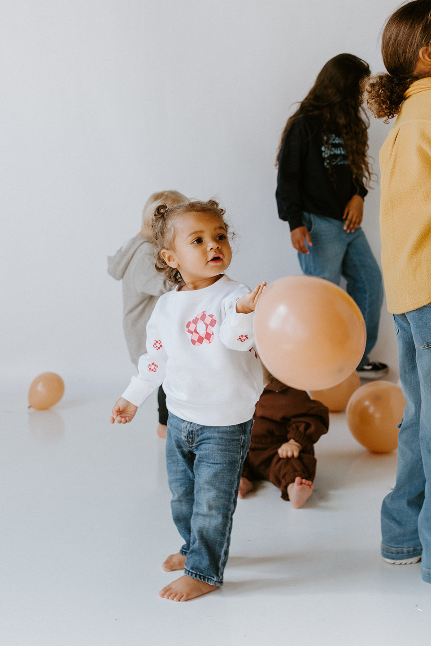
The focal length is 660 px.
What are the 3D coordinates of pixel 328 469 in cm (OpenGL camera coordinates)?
(38, -50, -222)

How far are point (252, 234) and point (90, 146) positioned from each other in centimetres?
93

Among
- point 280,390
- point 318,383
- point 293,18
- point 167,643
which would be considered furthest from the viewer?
point 293,18

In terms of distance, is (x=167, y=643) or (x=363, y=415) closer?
(x=167, y=643)

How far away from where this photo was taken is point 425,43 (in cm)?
137

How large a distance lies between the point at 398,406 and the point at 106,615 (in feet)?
4.22

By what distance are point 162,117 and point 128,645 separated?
2.58 metres

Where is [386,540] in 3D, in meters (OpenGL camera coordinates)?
(0.41, -0.52, -1.58)

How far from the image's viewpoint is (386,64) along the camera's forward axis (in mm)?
1465

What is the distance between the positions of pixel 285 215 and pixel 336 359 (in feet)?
6.60

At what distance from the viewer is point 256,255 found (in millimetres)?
3340

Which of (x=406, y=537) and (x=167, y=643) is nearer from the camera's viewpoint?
(x=167, y=643)

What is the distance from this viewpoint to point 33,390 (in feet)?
9.94

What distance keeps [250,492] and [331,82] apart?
5.96ft

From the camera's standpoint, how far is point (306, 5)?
314 centimetres

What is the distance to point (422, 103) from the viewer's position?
134 cm

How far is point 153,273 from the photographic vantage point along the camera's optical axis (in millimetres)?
2444

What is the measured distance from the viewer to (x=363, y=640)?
1.27 m

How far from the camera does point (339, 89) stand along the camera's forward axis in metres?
2.85

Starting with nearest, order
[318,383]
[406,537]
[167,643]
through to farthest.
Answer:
[318,383]
[167,643]
[406,537]

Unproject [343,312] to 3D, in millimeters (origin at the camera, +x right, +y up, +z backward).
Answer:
(205, 17, -1056)

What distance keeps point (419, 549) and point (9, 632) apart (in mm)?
938

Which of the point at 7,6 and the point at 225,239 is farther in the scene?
the point at 7,6
